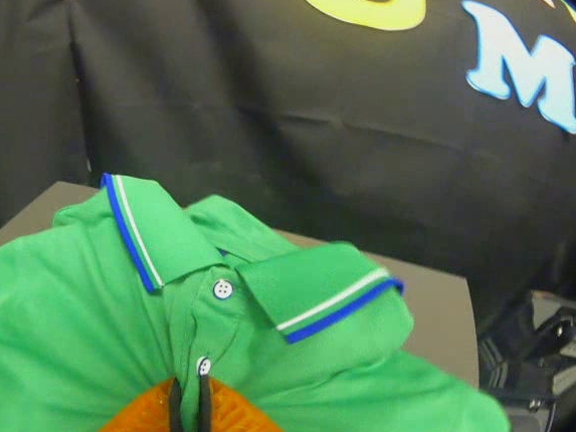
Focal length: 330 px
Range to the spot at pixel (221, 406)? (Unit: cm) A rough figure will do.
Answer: 10 cm
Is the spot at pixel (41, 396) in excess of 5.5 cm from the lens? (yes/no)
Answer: yes
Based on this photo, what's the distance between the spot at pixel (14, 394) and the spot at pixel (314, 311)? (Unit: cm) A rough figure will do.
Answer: 15 cm
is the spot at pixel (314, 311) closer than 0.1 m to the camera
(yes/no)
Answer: no
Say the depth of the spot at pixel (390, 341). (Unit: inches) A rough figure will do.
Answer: 6 in
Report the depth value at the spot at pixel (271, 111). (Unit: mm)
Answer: 708 mm
